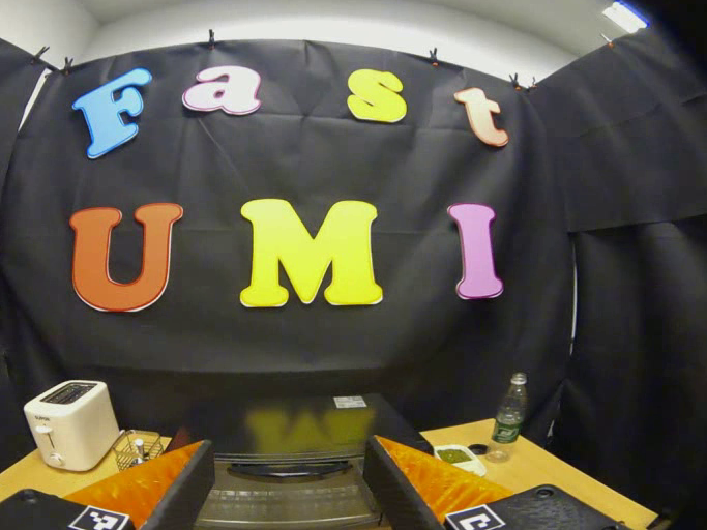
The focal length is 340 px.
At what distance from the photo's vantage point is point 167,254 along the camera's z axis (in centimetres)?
66.3

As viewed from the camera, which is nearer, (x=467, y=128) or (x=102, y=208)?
(x=102, y=208)

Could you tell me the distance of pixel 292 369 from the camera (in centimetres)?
69.5

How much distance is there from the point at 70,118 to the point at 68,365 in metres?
0.812

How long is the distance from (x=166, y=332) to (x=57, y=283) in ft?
1.110

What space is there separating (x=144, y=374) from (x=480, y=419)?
911mm

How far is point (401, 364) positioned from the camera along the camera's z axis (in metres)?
0.760

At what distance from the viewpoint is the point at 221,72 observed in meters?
0.761

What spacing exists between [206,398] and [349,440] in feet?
1.491

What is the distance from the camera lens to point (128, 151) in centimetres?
66.7

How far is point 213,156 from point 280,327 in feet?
1.649

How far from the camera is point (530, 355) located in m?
0.854

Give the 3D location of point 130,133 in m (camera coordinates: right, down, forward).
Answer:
(-0.566, -0.431, 0.675)

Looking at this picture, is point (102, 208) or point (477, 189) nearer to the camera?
point (102, 208)

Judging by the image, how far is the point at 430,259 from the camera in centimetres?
81.9

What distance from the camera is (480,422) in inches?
26.88

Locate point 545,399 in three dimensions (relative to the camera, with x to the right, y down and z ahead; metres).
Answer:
(0.664, 0.465, 0.881)

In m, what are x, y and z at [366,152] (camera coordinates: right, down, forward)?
(0.046, -0.338, 0.834)

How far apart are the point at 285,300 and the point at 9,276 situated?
29.39 inches

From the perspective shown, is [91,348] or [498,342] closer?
[91,348]

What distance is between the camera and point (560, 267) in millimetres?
896
